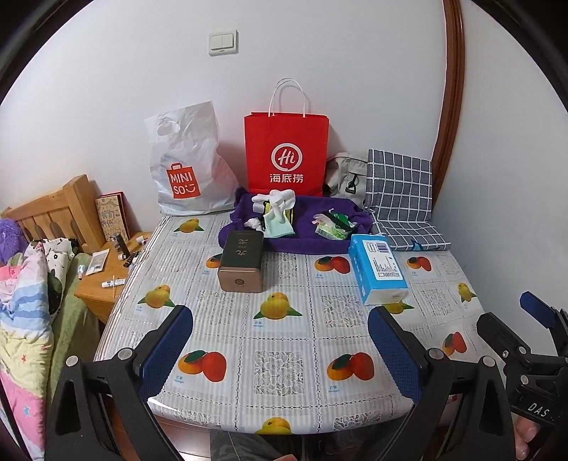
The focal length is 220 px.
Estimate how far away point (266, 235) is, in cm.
54.6
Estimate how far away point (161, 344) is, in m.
0.074
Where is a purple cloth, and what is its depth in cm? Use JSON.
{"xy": [312, 241], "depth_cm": 49.3}
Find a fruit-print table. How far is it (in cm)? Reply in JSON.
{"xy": [284, 369], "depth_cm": 31.2}
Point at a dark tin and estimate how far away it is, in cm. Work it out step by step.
Position in the image: (241, 261)
Edge pixels: (220, 260), (261, 261)
Size in pixels = sqrt((261 - 220)^2 + (261 - 260)^2) = 41 px
Actual size: about 7.8 cm
Depth = focal length * actual size / size in pixels = 220 * 7.8 / 41 = 41.9 cm
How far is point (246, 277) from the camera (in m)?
0.395
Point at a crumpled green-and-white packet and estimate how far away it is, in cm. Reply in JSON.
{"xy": [330, 229], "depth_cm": 53.2}
